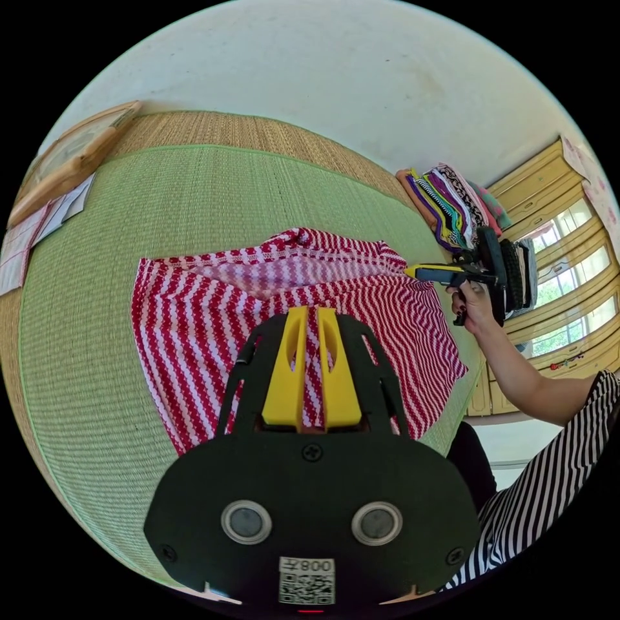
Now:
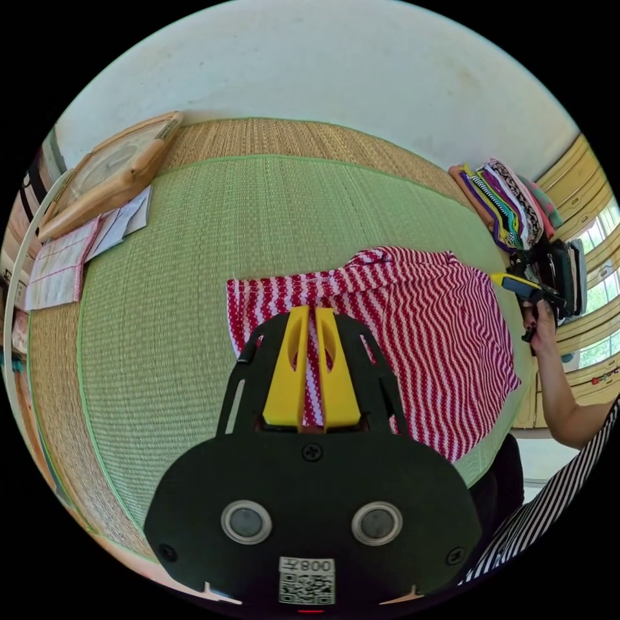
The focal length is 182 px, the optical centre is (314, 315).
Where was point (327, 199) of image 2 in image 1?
[254, 186]
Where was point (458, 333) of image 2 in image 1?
[390, 319]
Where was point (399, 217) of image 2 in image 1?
[329, 207]
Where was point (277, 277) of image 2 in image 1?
[186, 256]
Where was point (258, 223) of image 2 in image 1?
[179, 206]
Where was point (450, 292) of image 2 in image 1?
[379, 278]
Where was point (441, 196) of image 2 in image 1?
[381, 194]
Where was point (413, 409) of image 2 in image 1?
hidden
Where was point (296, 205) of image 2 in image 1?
[220, 190]
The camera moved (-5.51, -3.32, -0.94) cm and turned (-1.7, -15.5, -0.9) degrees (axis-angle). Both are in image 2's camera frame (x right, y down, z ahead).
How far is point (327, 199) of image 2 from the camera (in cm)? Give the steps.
Same point in image 1: (254, 186)
Lens distortion: too large to triangulate
Estimated depth ≈ 30.0 cm
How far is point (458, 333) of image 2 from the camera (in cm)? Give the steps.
Same point in image 1: (390, 319)
Lens distortion: too large to triangulate
Estimated depth ≈ 27.5 cm
